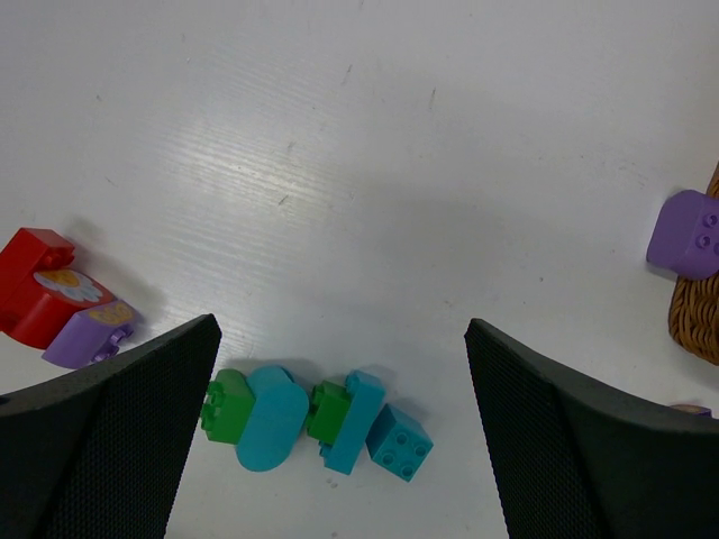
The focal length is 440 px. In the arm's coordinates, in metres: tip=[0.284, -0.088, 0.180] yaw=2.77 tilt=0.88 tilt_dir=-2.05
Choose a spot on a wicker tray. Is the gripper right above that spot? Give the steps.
Wicker tray: pixel (697, 320)
Spot straight below the gripper: (320, 294)
Error right in the image ≈ 0.283 m
Error up in the image ≈ -0.018 m
Image right, in the arm's axes = (cos(yaw), sin(yaw)) = (cos(2.77), sin(2.77)) = (-0.932, 0.363)
Image up, in the arm's axes = (-sin(yaw), cos(yaw)) = (-0.363, -0.932)
Move = error right × image right + error up × image up = 0.283 × (-0.932, 0.363) + (-0.018) × (-0.363, -0.932) = (-0.257, 0.120) m
Target = tip + move = (0.284, -0.088) + (-0.257, 0.120) = (0.027, 0.032) m
Distance to move = √((-0.257)² + 0.120²) = 0.284 m
Lined up (within 0.02 m)? 0.284 ≥ 0.02, so no
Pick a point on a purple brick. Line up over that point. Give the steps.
Purple brick: pixel (90, 334)
Spot straight below the gripper: (320, 294)
Error right in the image ≈ -0.133 m
Error up in the image ≈ -0.020 m
Image right, in the arm's axes = (cos(yaw), sin(yaw)) = (cos(2.77), sin(2.77)) = (-0.932, 0.363)
Image up, in the arm's axes = (-sin(yaw), cos(yaw)) = (-0.363, -0.932)
Move = error right × image right + error up × image up = -0.133 × (-0.932, 0.363) + (-0.020) × (-0.363, -0.932) = (0.131, -0.030) m
Target = tip + move = (0.284, -0.088) + (0.131, -0.030) = (0.415, -0.118) m
Distance to move = √(0.131² + (-0.030)²) = 0.134 m
Lined up before the move (within 0.02 m)? 0.134 ≥ 0.02, so no
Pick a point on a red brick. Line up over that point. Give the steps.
Red brick: pixel (34, 286)
Spot straight below the gripper: (320, 294)
Error right in the image ≈ -0.163 m
Error up in the image ≈ 0.007 m
Image right, in the arm's axes = (cos(yaw), sin(yaw)) = (cos(2.77), sin(2.77)) = (-0.932, 0.363)
Image up, in the arm's axes = (-sin(yaw), cos(yaw)) = (-0.363, -0.932)
Move = error right × image right + error up × image up = -0.163 × (-0.932, 0.363) + 0.007 × (-0.363, -0.932) = (0.149, -0.066) m
Target = tip + move = (0.284, -0.088) + (0.149, -0.066) = (0.433, -0.154) m
Distance to move = √(0.149² + (-0.066)²) = 0.163 m
Lined up before the move (within 0.02 m)? 0.163 ≥ 0.02, so no
